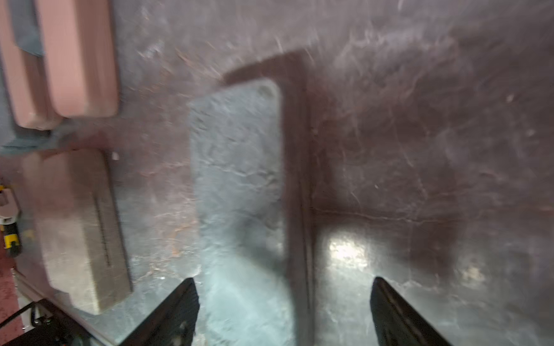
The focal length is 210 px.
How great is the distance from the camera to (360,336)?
12.4cm

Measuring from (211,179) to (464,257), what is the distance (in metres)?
0.128

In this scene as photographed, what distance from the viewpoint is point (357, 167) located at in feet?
0.365

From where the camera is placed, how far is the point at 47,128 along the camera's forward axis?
0.285 metres

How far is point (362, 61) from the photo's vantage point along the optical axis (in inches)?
4.05

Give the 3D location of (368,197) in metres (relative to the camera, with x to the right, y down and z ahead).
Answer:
(0.048, 0.012, 0.111)

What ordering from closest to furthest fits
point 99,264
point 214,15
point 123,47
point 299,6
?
point 299,6, point 214,15, point 123,47, point 99,264

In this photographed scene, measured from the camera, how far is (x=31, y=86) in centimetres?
24.3

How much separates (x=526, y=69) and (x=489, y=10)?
0.082ft

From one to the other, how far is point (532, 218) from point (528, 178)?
1.5 cm

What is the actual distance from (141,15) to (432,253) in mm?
257

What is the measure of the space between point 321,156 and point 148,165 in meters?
0.168

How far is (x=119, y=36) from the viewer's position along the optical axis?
197 mm

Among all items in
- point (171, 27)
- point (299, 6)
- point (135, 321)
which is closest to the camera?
point (299, 6)

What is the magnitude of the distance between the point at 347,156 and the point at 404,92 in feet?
0.123

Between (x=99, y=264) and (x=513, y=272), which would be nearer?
(x=513, y=272)

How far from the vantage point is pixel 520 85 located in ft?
0.254

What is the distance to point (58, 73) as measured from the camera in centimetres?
19.8

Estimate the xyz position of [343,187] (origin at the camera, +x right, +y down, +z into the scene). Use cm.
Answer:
(3.7, 0.7, 11.6)

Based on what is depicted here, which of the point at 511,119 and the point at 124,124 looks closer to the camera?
the point at 511,119

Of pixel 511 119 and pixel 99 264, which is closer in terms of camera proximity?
pixel 511 119

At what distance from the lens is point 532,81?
7.6cm

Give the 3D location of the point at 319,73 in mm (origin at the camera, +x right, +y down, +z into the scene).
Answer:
(23, -50, 114)
